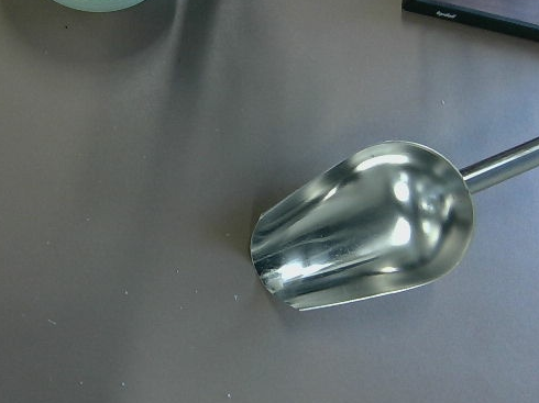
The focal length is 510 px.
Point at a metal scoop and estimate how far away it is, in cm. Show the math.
Position in the image: (382, 224)
Opposite edges: (389, 141), (419, 284)
Apparent span = sqrt((419 - 389)^2 + (284 - 141)^2) = 146 px
Real span: about 9.8 cm
Depth = focal length * real span / apparent span = 510 * 9.8 / 146 = 34.2 cm
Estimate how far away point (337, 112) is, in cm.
39.4
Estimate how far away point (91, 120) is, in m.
0.372
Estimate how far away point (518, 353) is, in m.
0.366
